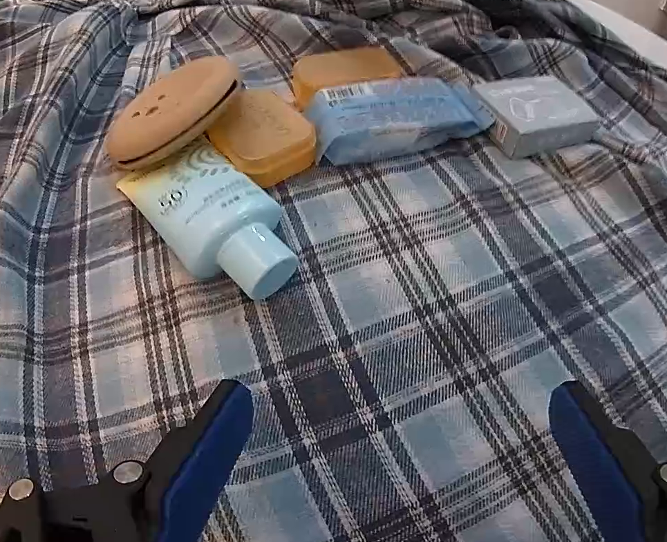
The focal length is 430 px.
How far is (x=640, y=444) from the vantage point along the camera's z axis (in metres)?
0.07

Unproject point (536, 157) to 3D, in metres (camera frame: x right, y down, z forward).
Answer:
(0.106, -0.061, 0.202)

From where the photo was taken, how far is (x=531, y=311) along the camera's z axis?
15.3cm

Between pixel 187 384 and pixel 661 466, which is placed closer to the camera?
pixel 661 466

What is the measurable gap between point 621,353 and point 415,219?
0.344 feet

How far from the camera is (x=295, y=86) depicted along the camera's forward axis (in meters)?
0.22

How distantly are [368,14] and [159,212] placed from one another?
0.20 meters

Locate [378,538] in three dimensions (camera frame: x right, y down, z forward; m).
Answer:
(0.011, 0.081, 0.111)

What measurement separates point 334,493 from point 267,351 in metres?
0.05

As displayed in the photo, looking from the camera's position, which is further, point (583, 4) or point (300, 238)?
point (583, 4)

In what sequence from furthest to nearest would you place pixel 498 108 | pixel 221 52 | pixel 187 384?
pixel 221 52 > pixel 498 108 > pixel 187 384

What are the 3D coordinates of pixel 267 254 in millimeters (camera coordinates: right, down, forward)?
(-23, -6, 146)

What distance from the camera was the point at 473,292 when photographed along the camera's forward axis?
0.520 ft

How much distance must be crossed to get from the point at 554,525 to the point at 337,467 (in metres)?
0.07

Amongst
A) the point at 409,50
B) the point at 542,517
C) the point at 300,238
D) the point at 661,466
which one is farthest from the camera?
the point at 409,50

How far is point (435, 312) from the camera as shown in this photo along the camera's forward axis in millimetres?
154

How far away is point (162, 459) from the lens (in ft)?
0.26

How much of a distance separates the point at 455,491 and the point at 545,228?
0.12 metres

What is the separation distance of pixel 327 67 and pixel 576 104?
5.63 inches

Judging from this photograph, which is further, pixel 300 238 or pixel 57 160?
pixel 57 160

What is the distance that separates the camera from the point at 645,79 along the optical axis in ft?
0.82

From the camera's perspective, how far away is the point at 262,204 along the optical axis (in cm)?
16.0

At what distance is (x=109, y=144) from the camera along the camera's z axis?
19.1 centimetres
